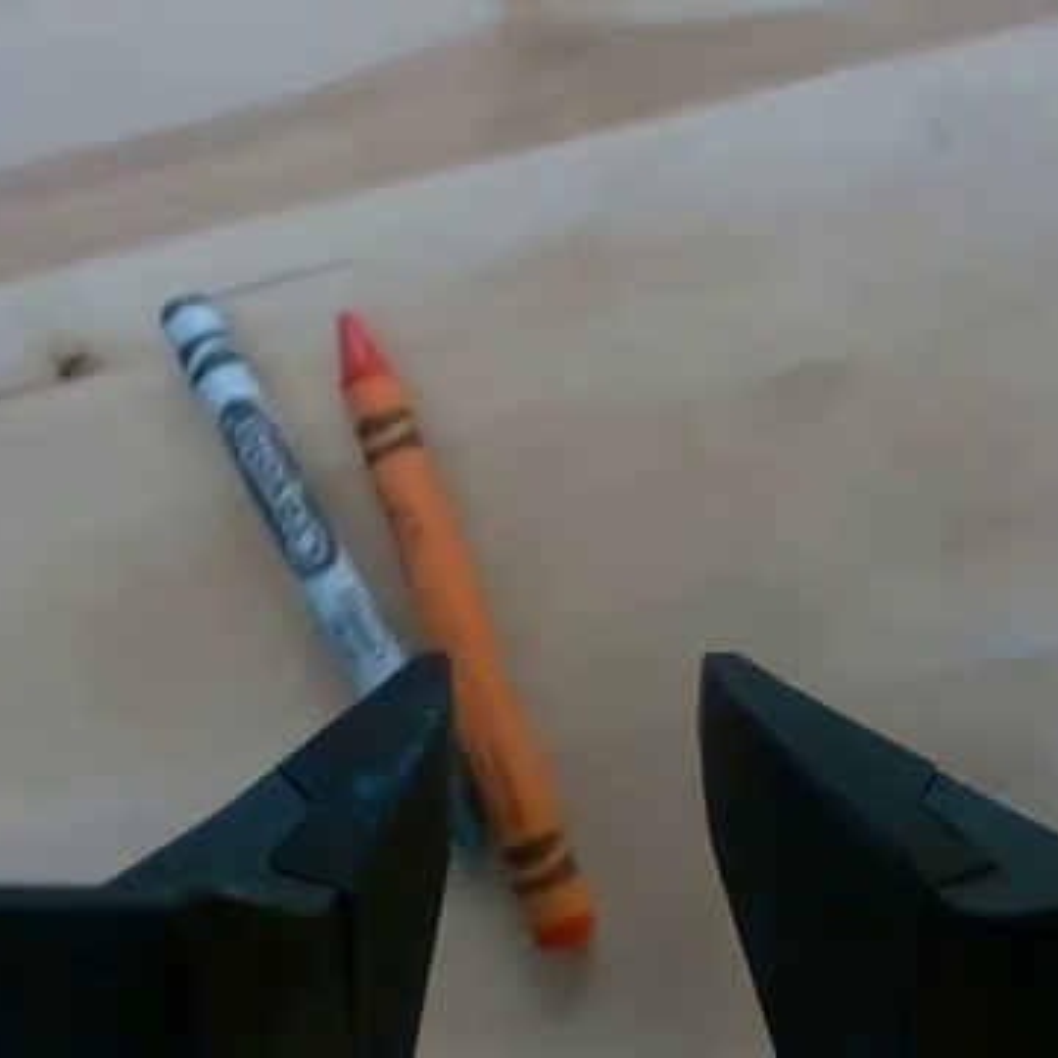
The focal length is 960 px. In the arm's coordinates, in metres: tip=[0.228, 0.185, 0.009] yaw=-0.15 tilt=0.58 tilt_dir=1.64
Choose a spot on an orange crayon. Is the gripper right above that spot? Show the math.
Orange crayon: at (504, 753)
Spot straight below the gripper: (595, 709)
Offset right in the image ≈ -0.011 m
Offset up in the image ≈ -0.006 m
Image right, in the arm's axes = (cos(yaw), sin(yaw)) = (cos(-0.15), sin(-0.15)) = (0.989, -0.149)
Image up, in the arm's axes = (-sin(yaw), cos(yaw)) = (0.149, 0.989)
Move = offset right * image right + offset up * image up = -0.011 * (0.989, -0.149) + (-0.006) * (0.149, 0.989) = (-0.012, -0.004) m
Target = tip + move = (0.228, 0.185) + (-0.012, -0.004) = (0.216, 0.181) m
Distance to move = sqrt((-0.012)^2 + (-0.004)^2) = 0.013 m
Lined up (within 0.02 m)? 0.013 < 0.02, so yes
